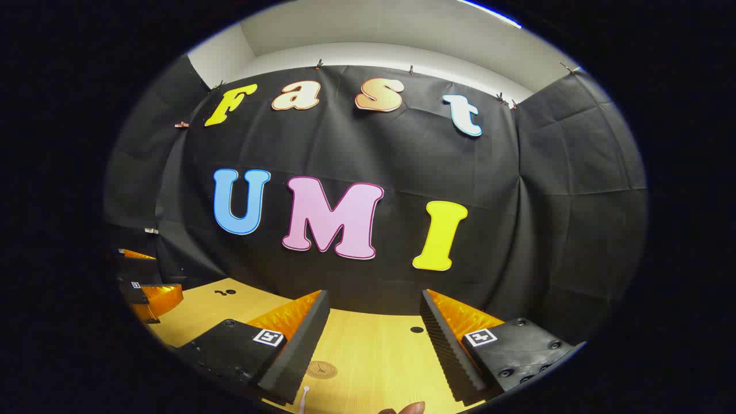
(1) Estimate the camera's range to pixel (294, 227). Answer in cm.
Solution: 66.9
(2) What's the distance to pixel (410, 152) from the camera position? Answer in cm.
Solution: 66.6
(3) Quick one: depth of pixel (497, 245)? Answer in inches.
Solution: 26.0
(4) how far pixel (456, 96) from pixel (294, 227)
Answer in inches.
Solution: 41.9
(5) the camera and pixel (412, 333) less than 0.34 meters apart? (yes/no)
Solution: No
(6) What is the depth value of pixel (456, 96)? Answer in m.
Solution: 0.713
